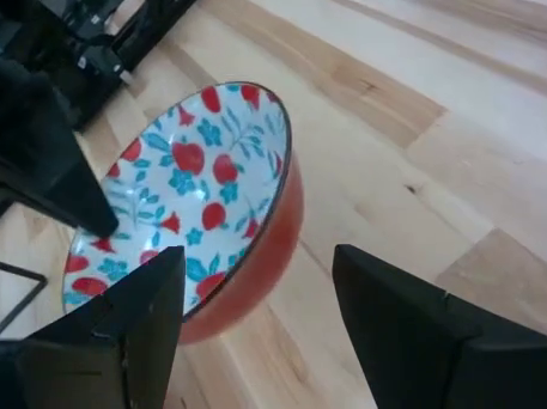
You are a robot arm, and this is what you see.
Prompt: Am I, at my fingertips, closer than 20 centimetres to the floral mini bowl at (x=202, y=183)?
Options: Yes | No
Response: Yes

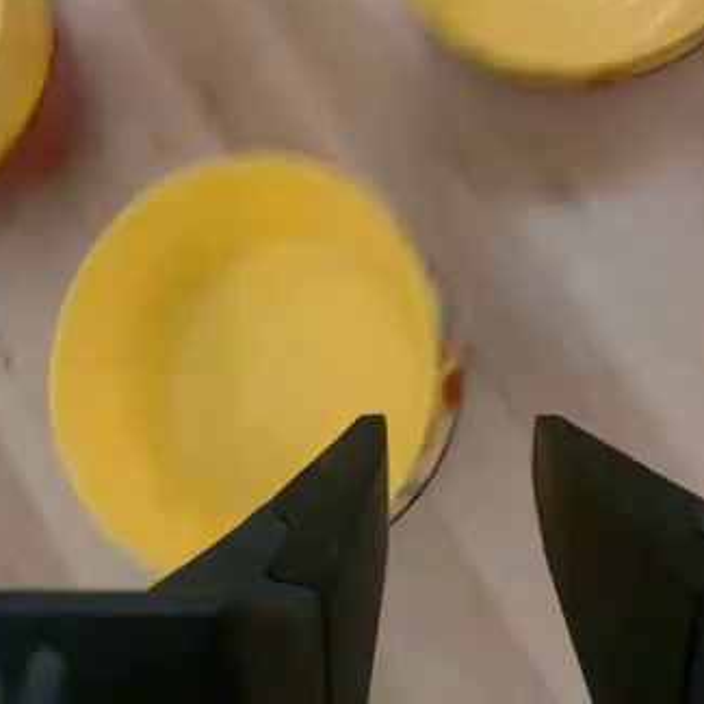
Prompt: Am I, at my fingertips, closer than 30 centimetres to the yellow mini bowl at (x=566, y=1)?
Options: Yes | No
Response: Yes

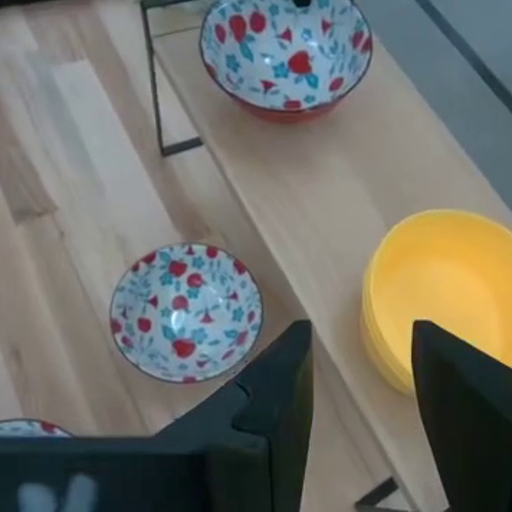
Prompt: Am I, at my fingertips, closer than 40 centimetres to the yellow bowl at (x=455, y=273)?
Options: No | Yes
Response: Yes

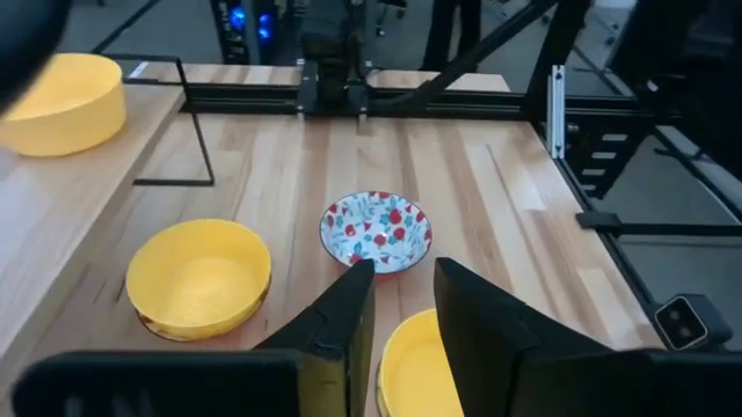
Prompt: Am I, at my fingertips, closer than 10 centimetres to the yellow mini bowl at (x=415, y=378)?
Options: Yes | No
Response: No

